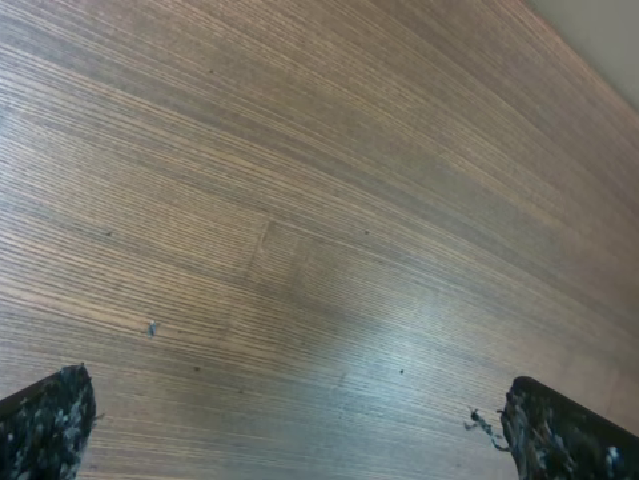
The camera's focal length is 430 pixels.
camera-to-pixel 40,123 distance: 0.235 m.
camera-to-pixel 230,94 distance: 0.284 m.
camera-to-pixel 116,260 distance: 0.257 m.
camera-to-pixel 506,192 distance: 0.410 m.
